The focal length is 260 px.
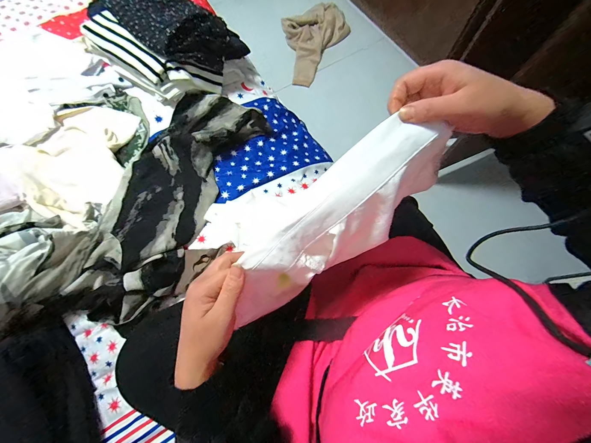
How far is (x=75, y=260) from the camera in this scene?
0.438m

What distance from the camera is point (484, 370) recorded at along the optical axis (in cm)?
17.3

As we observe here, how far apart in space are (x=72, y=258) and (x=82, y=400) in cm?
29.0

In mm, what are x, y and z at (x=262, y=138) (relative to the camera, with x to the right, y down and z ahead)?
(-84, -213, 670)

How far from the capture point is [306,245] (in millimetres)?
276

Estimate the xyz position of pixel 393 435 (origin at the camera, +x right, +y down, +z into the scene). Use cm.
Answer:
(7.2, 15.8, 19.3)

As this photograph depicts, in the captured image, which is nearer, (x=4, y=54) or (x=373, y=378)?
(x=373, y=378)

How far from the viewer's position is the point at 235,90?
0.709 meters

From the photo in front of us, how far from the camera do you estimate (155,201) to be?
1.681ft

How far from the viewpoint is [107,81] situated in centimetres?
64.9

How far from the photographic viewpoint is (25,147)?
1.936 feet

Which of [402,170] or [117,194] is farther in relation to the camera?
[117,194]

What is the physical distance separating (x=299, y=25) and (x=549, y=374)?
1810 mm

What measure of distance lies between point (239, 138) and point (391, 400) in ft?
1.946

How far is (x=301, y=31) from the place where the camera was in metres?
1.475

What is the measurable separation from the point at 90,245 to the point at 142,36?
18.03 inches

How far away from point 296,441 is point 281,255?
0.256m

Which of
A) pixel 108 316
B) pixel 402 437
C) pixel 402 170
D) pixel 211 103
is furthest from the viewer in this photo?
pixel 211 103

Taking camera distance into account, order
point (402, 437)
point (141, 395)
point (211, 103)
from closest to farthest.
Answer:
point (402, 437) < point (141, 395) < point (211, 103)

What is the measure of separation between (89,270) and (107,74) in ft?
1.724

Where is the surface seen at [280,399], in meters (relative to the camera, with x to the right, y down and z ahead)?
(-0.020, 0.247, 0.361)

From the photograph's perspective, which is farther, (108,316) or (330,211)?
(108,316)

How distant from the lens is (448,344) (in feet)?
0.634
